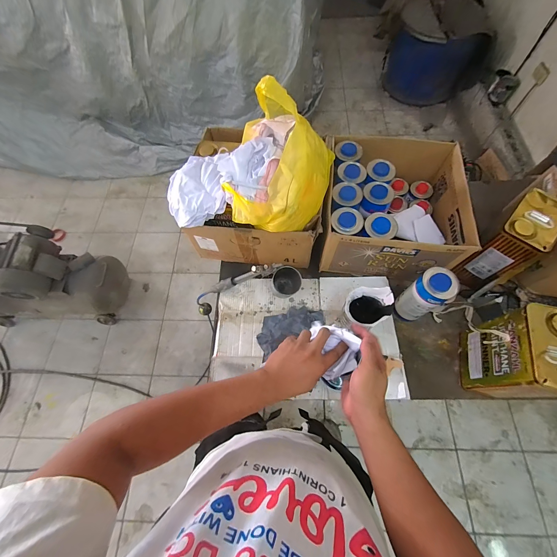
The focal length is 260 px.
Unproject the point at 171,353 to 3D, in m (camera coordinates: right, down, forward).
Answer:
(-0.573, 0.403, 1.410)

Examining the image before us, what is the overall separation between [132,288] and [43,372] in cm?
57.5

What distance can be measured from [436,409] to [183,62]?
2.34m

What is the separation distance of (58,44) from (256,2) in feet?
3.69

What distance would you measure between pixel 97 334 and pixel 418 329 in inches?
61.73

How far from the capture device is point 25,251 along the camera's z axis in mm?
1011

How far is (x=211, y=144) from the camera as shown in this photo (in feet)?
2.48

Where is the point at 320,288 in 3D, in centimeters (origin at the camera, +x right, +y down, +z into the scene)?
(13.0, 3.1, 81.7)

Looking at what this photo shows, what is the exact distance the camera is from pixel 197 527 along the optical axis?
237 millimetres

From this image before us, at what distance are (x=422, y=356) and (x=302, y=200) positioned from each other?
55.2 centimetres

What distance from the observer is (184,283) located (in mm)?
1581

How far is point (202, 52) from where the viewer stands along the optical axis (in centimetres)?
149.8

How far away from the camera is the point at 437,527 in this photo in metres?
0.31

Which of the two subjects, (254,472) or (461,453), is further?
(461,453)

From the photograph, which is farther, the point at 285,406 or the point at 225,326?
the point at 285,406

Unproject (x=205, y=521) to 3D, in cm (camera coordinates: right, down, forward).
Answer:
(-6.8, 22.7, 24.6)

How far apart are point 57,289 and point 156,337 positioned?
0.51m

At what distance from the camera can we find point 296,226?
65.4cm

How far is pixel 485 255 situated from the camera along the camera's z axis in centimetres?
71.1

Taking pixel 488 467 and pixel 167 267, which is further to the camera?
pixel 167 267

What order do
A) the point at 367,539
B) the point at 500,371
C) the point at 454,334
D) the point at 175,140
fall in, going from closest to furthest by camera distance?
the point at 367,539 → the point at 500,371 → the point at 454,334 → the point at 175,140

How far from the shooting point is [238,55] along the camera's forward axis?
4.947ft

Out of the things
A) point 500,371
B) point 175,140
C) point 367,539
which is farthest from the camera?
point 175,140
